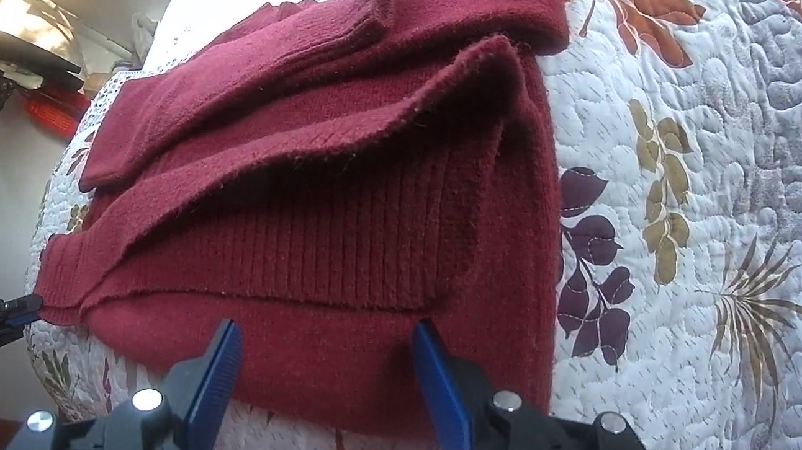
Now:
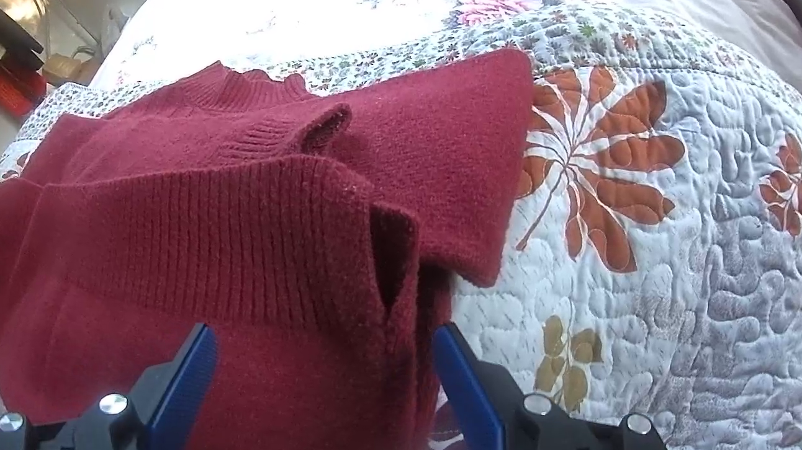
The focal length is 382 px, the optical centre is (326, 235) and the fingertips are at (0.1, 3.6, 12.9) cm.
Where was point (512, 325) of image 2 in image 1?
[599, 98]
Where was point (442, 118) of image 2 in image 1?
out of view
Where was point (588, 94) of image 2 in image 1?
out of view
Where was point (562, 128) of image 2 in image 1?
out of view
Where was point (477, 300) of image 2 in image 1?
[561, 77]
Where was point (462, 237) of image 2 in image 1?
[528, 3]
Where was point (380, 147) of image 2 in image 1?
out of view
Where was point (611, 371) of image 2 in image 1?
[704, 162]
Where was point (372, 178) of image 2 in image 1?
out of view
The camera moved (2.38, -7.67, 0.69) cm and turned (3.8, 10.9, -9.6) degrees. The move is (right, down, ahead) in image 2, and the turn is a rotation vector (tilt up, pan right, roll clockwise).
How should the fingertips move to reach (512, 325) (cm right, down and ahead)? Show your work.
Same point in image 1: (599, 98)
Lens distortion: too large to triangulate
Depth by eye ~ 15.7 cm
Right of the camera ~ 8.6 cm
Down from the camera ~ 4.1 cm
From the fingertips = (right, down, depth) - fingertips = (8.6, 4.1, 15.7) - (0.1, 3.6, 12.9) = (8.5, 0.5, 2.8) cm
Between the fingers? no
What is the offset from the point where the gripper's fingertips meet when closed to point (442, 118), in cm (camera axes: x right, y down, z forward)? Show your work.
Same point in image 1: out of view, so can't triangulate
Depth by eye ~ 17.6 cm
Right of the camera ~ 5.7 cm
Down from the camera ~ -5.8 cm
From the fingertips = (right, down, depth) - fingertips = (5.7, -5.8, 17.6) - (0.1, 3.6, 12.9) = (5.6, -9.4, 4.7) cm
Between the fingers? no
